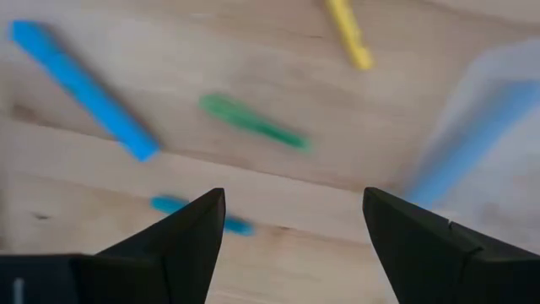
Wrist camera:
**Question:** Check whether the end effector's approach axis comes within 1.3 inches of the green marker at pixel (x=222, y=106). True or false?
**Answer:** False.

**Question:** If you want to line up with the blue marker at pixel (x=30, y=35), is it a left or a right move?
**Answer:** Left.

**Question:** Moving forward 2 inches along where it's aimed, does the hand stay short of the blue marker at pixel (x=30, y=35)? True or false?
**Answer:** True.

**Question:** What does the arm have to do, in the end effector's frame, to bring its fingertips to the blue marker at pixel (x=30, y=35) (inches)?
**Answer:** Left 6.6 inches, up 2.7 inches, forward 3.7 inches.

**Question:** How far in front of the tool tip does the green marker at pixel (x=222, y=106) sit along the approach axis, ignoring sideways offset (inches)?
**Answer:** 4.1 inches.

